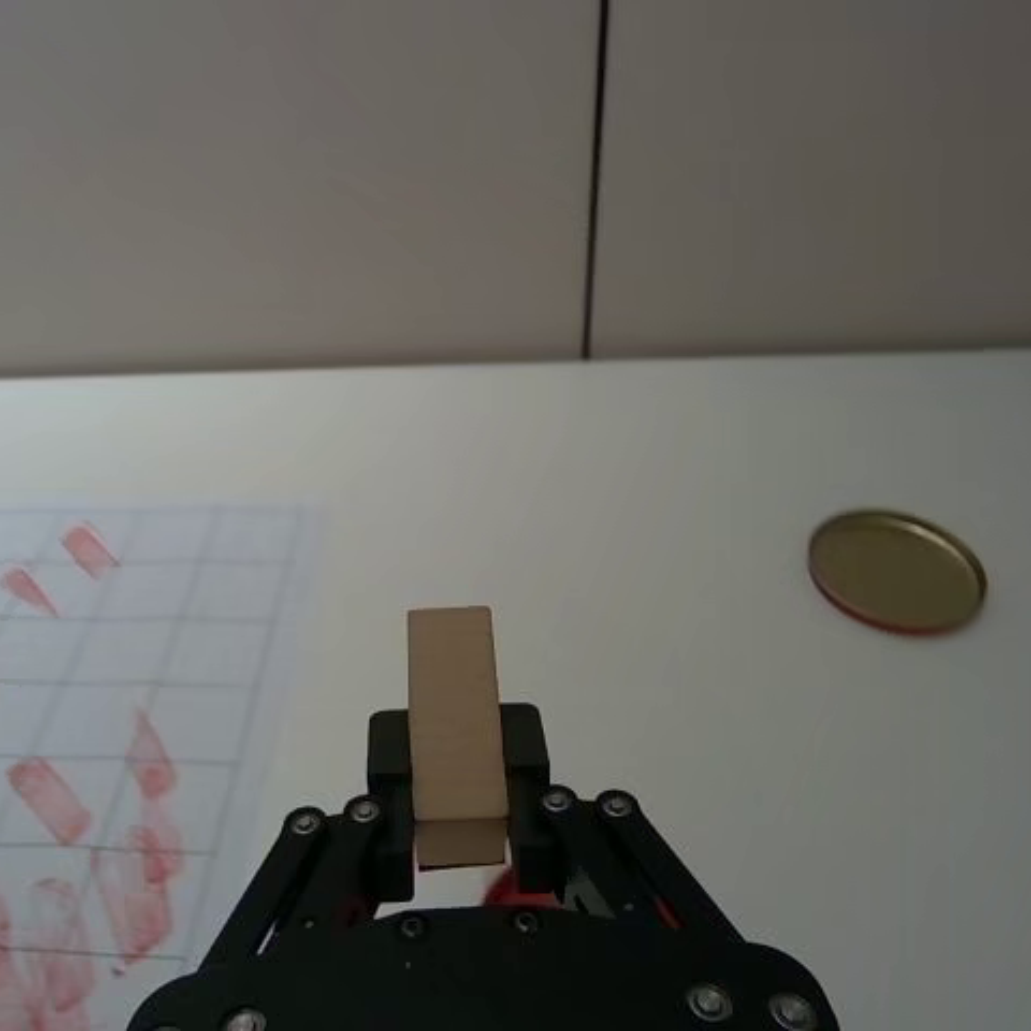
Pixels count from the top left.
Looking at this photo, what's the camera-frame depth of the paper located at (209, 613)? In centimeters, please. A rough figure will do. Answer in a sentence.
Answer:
The paper located at (209, 613) is at a depth of 35 cm.
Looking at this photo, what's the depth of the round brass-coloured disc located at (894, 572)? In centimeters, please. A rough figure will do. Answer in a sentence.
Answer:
The round brass-coloured disc located at (894, 572) is at a depth of 34 cm.
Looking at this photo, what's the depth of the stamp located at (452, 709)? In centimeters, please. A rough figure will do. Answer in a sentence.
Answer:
The stamp located at (452, 709) is at a depth of 16 cm.
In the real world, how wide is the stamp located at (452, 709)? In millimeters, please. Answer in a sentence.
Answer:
For the stamp located at (452, 709), the width is 17 mm.
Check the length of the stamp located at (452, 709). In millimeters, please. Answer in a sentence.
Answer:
The object referred to as the stamp located at (452, 709) is roughly 48 mm long.
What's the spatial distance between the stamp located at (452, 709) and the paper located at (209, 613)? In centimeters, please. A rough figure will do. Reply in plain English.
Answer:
Straight-line distance, the stamp located at (452, 709) to the paper located at (209, 613): 22 cm.
